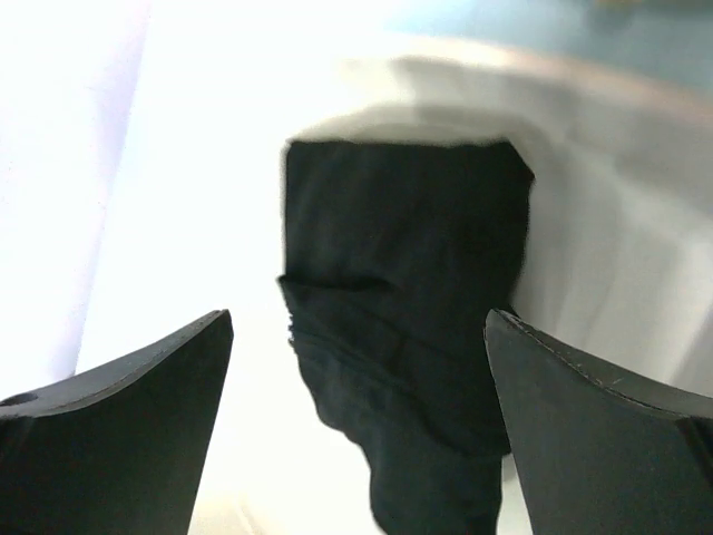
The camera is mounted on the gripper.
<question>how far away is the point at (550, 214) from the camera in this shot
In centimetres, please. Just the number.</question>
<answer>21</answer>
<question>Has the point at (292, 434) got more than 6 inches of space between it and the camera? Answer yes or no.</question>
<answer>Yes.</answer>
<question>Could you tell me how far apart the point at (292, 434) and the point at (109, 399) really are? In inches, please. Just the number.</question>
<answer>10</answer>
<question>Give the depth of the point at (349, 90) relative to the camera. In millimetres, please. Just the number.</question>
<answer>301</answer>
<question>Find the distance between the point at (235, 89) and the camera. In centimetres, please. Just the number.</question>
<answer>39</answer>
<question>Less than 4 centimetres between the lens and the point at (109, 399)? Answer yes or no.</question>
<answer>No.</answer>
